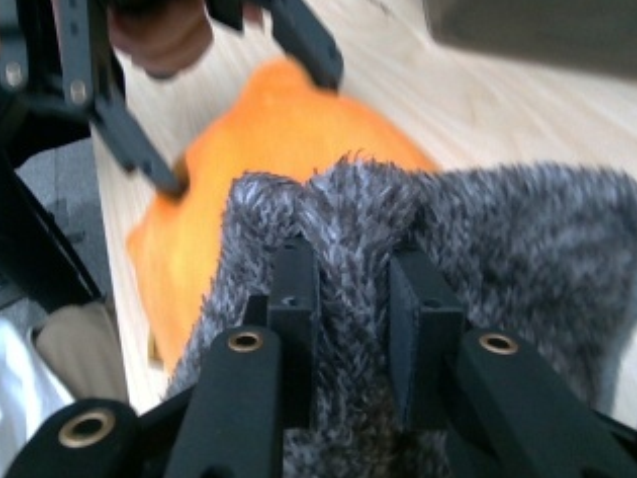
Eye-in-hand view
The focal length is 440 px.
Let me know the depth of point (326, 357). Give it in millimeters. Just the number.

87

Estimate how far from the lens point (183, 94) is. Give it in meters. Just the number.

0.357

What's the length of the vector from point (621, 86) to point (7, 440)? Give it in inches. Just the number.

16.2

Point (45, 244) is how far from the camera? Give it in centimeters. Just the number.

45.0

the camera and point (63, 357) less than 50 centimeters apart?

Yes

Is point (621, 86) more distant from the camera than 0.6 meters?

No

